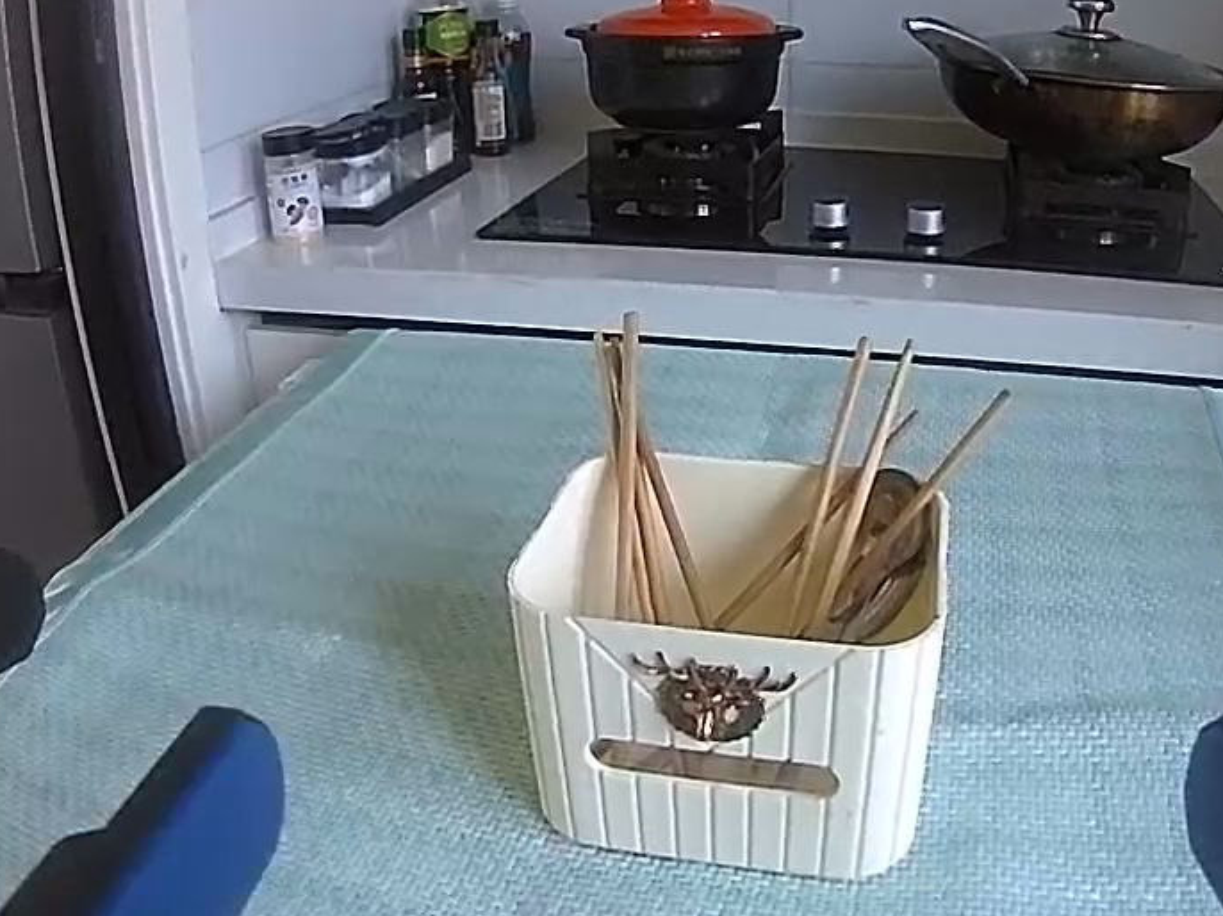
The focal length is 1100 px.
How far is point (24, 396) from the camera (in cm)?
103.6
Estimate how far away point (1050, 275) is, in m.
0.917
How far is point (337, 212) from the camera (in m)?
1.072
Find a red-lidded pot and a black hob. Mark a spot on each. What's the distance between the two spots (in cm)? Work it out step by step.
Red-lidded pot: at (681, 59), depth ≈ 106.5 cm
Black hob: at (731, 189), depth ≈ 110.8 cm
Offset across the image ≈ 13.6 cm
Depth offset = 110.8 - 106.5 = 4.3 cm
Straight-line distance = √(offset across the image² + depth offset²) = √(13.6² + 4.3²) = 14.3 cm
